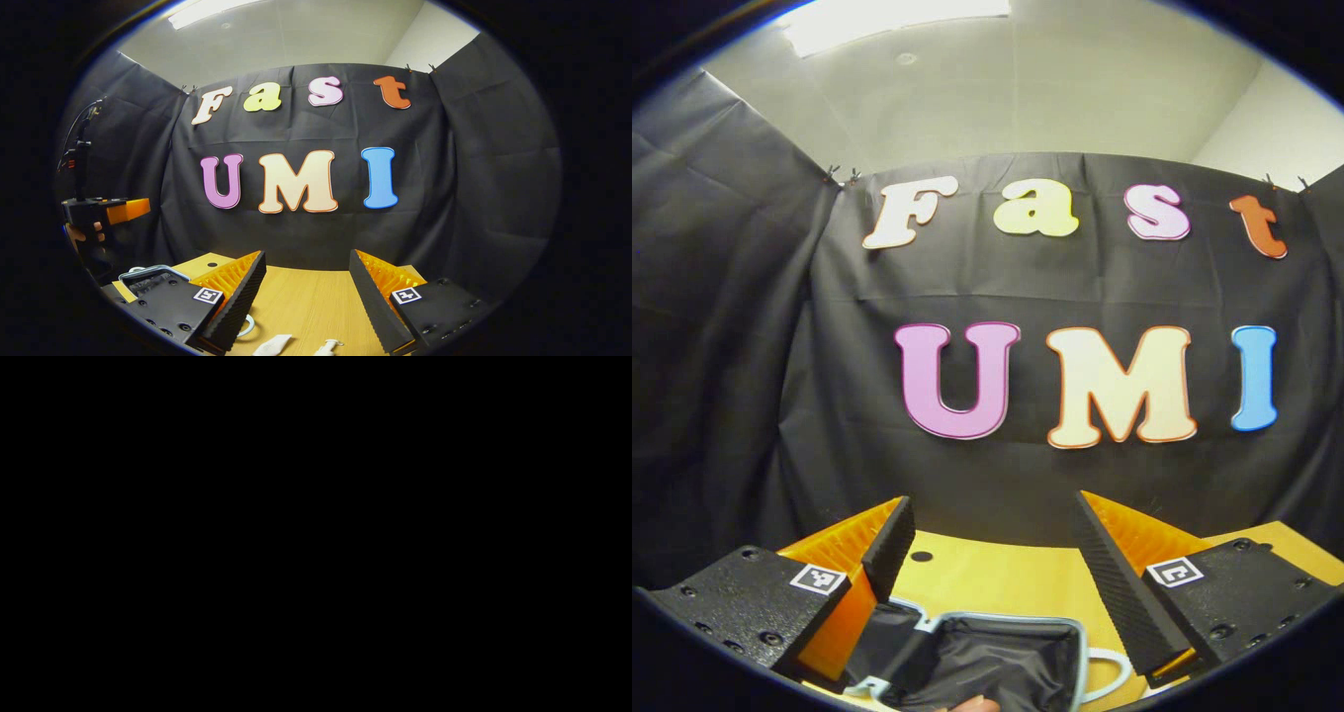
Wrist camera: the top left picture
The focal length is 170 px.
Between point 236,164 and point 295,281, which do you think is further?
point 236,164

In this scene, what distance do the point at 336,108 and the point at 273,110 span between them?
376 mm

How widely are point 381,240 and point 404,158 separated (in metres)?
0.48

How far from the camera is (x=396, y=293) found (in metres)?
0.06

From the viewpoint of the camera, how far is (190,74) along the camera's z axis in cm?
169.3

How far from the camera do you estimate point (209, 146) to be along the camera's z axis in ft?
2.91

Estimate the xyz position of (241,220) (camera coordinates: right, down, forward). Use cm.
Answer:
(-39.4, 25.5, 81.5)

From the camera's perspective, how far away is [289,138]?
2.850 ft

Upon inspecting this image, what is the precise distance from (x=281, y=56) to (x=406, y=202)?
2799 millimetres

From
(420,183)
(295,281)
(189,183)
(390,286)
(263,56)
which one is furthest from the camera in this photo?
(263,56)

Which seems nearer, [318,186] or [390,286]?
[390,286]

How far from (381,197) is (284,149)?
21.85 inches

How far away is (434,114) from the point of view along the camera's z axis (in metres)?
0.77

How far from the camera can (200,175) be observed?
86.9 cm

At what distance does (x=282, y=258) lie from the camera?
30.67 inches

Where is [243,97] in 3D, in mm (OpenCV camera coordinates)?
(-478, -609, 950)

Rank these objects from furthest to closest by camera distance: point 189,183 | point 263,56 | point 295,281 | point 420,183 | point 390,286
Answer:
point 263,56, point 189,183, point 420,183, point 295,281, point 390,286

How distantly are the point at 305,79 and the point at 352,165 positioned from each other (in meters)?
0.71

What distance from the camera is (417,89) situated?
817mm

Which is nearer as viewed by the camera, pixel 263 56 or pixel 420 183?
pixel 420 183

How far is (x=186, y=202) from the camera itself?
85.3 cm

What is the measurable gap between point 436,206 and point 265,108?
114.9 cm

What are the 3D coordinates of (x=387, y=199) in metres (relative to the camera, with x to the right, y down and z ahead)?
(0.342, 0.118, 0.765)
